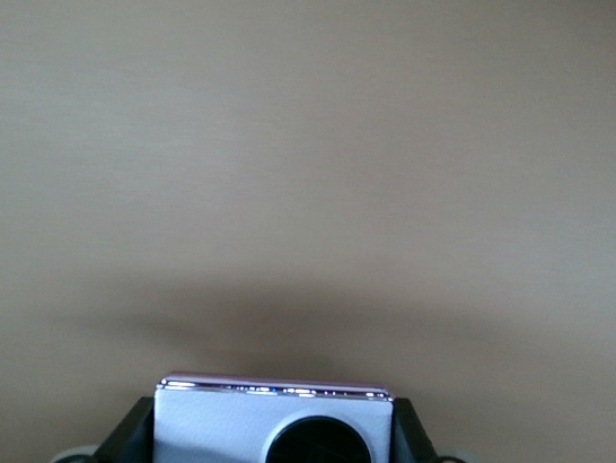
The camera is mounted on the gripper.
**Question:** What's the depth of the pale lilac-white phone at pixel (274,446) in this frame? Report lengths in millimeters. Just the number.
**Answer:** 127

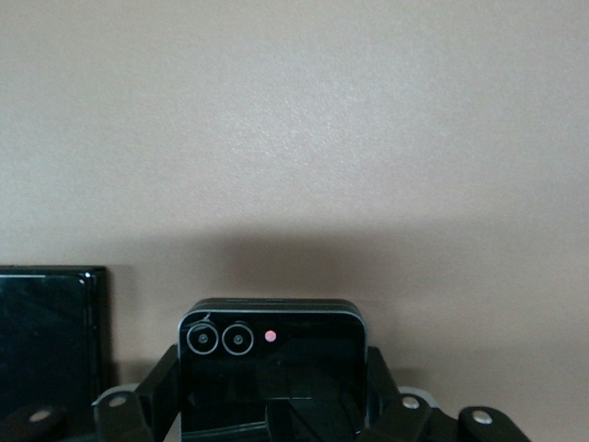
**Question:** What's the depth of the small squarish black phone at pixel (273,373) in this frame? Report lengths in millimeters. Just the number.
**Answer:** 133

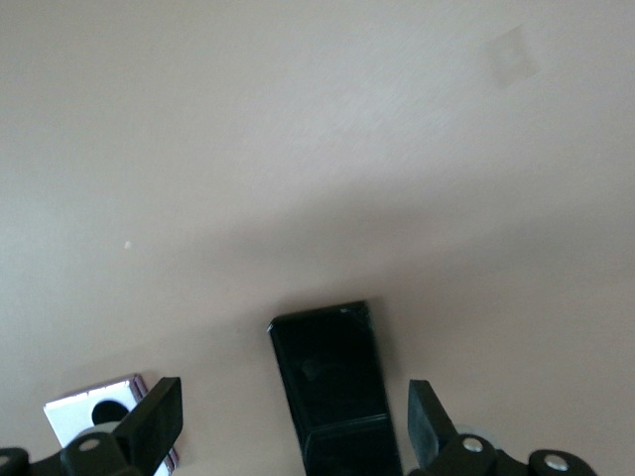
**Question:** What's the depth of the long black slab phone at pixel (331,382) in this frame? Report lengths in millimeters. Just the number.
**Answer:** 269

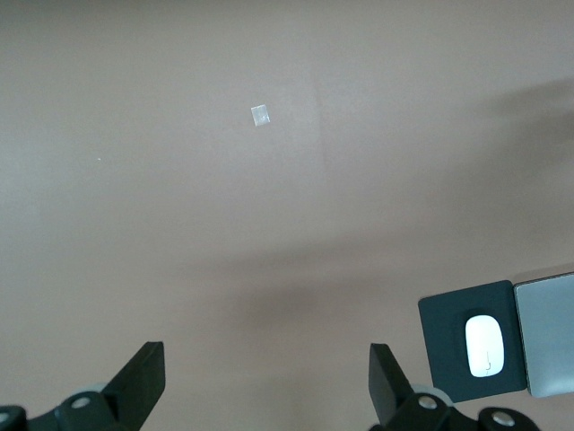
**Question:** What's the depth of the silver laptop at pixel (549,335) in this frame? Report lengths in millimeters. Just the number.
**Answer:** 592

